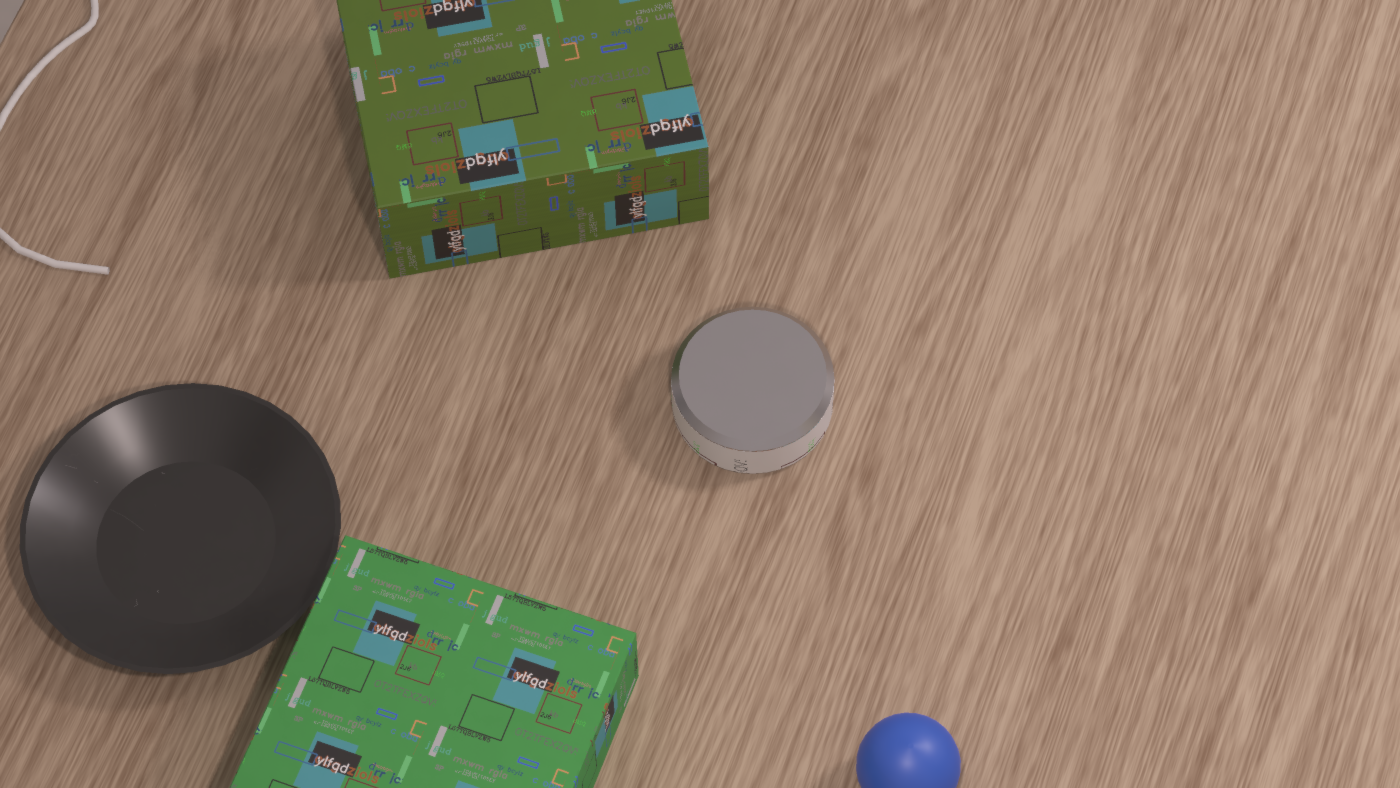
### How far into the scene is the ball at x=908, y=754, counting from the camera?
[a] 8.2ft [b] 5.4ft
b

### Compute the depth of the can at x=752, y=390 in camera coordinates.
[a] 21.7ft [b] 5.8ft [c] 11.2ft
b

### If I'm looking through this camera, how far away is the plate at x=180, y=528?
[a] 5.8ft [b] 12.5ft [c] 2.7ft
a

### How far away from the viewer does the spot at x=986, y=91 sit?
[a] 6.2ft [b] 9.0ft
a

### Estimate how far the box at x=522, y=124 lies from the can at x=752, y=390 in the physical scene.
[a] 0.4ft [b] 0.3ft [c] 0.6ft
c

